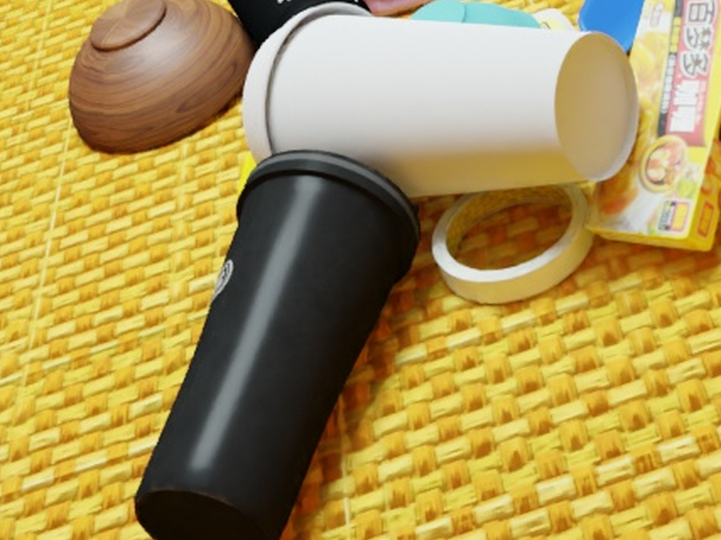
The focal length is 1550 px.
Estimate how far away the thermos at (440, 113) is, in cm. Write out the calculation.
Edges: (243, 89), (635, 131)
Real span across the line of sight ≈ 23.1 cm
Apparent span = √((635 − 243)² + (131 − 89)²) = 394 px
Depth = focal length × real span / apparent span = 1550 × 23.1 / 394 = 90.9 cm
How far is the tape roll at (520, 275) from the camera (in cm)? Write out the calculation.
Edges: (431, 242), (593, 242)
Real span across the line of sight ≈ 9.4 cm
Apparent span = 593 − 431 = 162 px
Depth = focal length × real span / apparent span = 1550 × 9.4 / 162 = 89.9 cm
